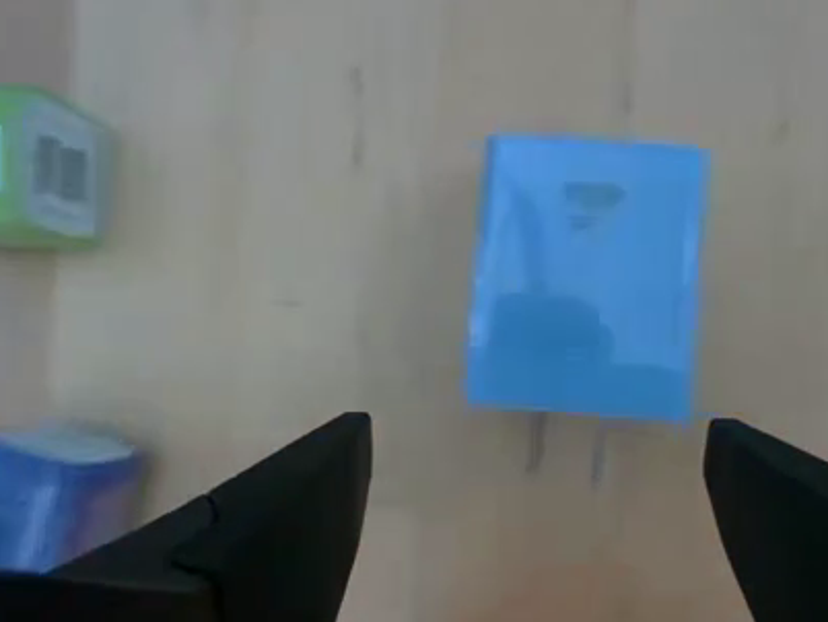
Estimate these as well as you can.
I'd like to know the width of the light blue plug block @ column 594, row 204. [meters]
I'd say 0.04m.
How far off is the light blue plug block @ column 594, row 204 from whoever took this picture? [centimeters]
Depth: 13cm.
